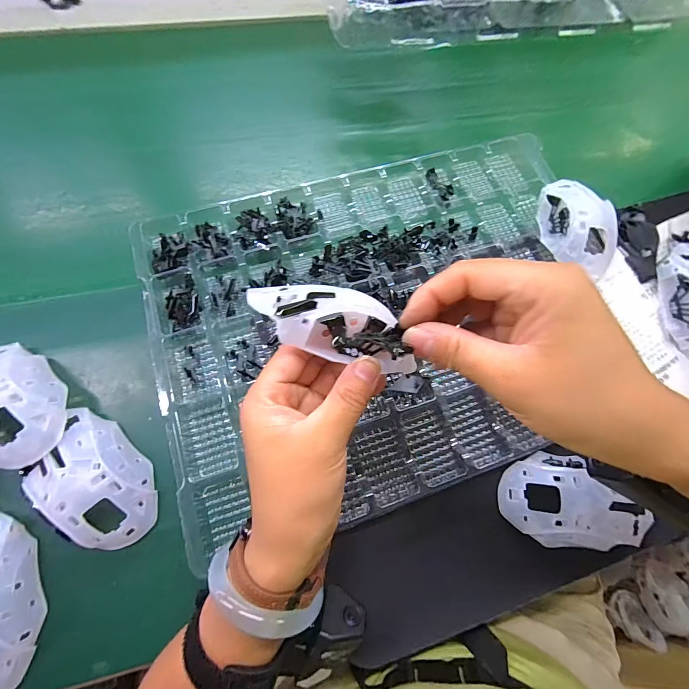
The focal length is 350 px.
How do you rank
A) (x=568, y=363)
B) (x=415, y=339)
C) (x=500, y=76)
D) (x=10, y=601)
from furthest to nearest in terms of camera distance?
1. (x=500, y=76)
2. (x=10, y=601)
3. (x=415, y=339)
4. (x=568, y=363)

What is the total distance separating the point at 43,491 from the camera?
246 mm

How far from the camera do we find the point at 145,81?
770 millimetres

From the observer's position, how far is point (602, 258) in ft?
1.084

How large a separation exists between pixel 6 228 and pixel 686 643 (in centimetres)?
176.8

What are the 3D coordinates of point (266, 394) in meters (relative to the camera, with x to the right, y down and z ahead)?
(-0.042, 0.027, 0.190)

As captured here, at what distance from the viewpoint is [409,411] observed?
303mm

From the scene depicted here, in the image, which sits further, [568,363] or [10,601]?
[10,601]

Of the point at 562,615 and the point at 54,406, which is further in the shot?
the point at 562,615

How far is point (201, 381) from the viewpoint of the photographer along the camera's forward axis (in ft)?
0.996

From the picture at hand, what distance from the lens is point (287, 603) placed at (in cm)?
18.5

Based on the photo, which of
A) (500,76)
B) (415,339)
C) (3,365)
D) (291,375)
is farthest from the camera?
(500,76)

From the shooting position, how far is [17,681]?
0.762ft

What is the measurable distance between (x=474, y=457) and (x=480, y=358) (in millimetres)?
167

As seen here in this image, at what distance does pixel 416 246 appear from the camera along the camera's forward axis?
1.139 feet

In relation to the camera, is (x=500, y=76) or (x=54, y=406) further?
(x=500, y=76)

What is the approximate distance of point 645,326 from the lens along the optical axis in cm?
32.6

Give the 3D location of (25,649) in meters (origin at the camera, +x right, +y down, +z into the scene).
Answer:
(-0.213, 0.203, 0.236)

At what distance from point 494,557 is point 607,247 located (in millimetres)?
297

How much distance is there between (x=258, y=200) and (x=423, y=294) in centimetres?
25.5

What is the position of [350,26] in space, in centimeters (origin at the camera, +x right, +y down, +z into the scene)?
(0.6, -32.2, 35.9)

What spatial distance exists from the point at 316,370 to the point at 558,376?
12.9 centimetres

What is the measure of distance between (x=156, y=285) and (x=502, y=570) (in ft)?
1.272
